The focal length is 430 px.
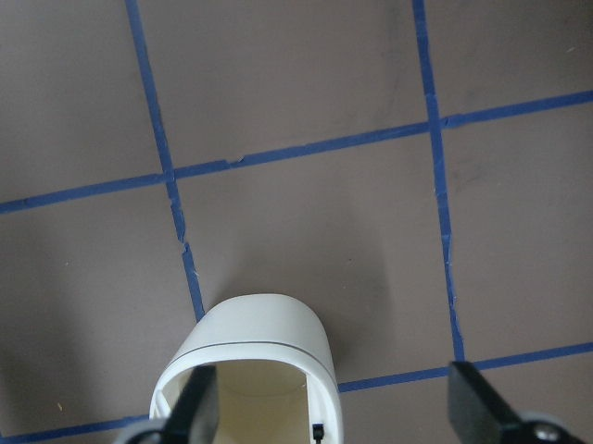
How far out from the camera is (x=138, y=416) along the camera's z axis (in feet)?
1.417

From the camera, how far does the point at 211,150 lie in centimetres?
38.4

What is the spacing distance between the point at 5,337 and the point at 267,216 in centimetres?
28.6

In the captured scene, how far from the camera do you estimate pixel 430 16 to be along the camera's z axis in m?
0.364

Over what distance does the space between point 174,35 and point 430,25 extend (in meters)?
0.219

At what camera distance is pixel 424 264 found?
0.404m

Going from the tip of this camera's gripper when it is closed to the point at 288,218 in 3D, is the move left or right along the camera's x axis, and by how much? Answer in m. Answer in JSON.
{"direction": "left", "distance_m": 0.023}

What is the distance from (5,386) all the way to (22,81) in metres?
0.299

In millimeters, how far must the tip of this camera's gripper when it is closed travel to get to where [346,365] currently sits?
278

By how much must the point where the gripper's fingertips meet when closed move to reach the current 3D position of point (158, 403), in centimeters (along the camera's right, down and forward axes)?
(-10.5, 6.2, 12.1)

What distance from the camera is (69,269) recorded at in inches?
15.89

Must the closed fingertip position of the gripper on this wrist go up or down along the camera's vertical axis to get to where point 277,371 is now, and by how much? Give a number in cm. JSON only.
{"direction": "down", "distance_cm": 8.8}

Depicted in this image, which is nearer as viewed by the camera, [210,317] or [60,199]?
[210,317]

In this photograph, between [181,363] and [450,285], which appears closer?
[181,363]

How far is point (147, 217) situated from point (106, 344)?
0.136m

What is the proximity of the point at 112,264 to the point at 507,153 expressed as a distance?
0.377 meters

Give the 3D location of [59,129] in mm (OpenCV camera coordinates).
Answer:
(-215, -80, 379)

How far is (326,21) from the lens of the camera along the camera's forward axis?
1.197ft

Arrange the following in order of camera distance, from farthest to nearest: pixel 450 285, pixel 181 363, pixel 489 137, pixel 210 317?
1. pixel 450 285
2. pixel 489 137
3. pixel 210 317
4. pixel 181 363

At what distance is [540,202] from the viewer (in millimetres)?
393

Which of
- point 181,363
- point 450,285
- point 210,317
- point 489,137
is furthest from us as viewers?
point 450,285

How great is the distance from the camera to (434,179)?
1.278ft

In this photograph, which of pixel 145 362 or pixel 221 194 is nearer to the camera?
pixel 221 194

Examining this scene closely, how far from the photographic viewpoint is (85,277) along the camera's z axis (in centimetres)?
40.5

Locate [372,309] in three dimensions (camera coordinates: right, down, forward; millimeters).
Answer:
(68, 87, 412)

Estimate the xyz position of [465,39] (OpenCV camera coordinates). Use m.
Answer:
(0.141, -0.155, 0.368)

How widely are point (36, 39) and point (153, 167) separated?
0.145 m
